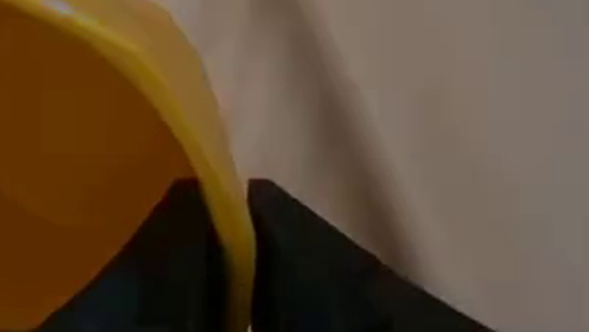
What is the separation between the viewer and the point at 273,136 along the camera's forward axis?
0.252m

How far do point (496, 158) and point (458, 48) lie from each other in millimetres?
37

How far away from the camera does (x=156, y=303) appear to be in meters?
0.065

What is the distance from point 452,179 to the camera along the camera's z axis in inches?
8.55

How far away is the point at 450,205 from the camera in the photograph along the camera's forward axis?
217 mm

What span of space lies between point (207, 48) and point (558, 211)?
5.20 inches

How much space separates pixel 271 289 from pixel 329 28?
0.465 feet

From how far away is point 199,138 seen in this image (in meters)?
0.083

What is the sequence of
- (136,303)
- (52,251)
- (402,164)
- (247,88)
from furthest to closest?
(247,88) > (402,164) > (52,251) > (136,303)

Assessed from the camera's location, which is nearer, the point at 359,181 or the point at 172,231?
the point at 172,231

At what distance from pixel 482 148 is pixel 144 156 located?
0.122m

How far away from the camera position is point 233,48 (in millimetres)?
251

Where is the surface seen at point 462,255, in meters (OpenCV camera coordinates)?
(0.051, 0.027, 0.217)

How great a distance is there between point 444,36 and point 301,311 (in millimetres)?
162

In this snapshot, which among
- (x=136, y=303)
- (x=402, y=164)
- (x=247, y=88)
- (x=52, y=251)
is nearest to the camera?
(x=136, y=303)

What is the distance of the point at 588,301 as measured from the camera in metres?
0.222

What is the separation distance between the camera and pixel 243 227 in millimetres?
85

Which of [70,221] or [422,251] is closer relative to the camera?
[70,221]

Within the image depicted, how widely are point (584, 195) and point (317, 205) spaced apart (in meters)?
0.087

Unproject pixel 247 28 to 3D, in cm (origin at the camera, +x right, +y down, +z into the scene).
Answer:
(-1.9, -5.4, 25.2)

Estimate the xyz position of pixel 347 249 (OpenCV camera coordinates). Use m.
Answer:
(0.006, 0.010, 0.083)

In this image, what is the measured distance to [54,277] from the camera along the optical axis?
5.21 inches

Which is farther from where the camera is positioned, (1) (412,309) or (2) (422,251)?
(2) (422,251)
